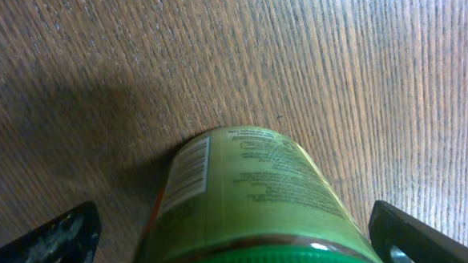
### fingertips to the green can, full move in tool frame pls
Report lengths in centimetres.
right: 0.3, up: 3.2 and back: 3.0

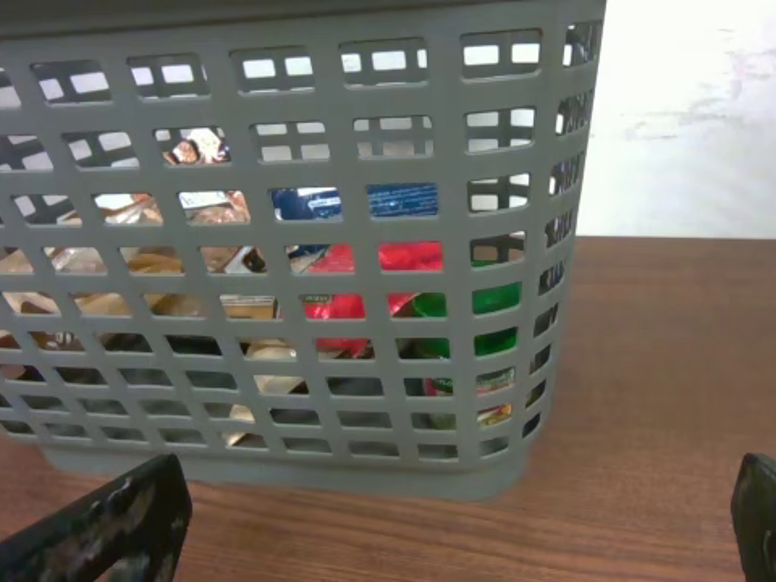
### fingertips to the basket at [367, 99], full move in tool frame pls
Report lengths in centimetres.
left: 3.2, up: 5.7 and forward: 10.5

